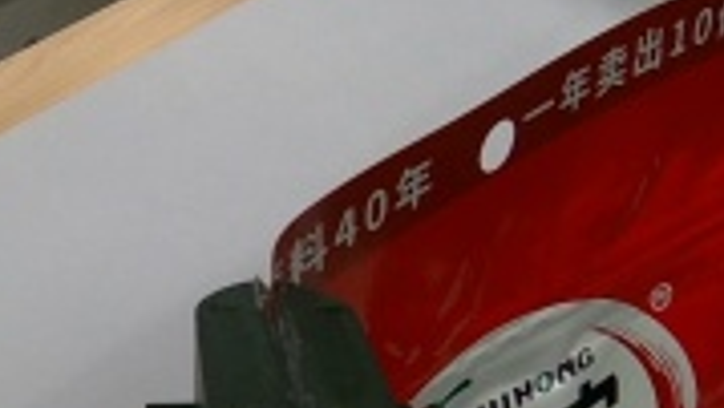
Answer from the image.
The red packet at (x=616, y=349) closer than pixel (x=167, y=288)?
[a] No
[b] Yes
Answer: b
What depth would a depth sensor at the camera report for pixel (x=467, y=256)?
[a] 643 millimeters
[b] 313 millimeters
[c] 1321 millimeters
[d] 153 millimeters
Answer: d
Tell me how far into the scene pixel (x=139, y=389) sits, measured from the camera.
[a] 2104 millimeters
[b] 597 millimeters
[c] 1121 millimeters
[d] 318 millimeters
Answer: d
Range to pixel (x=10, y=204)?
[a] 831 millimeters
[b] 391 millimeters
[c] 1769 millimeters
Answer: b
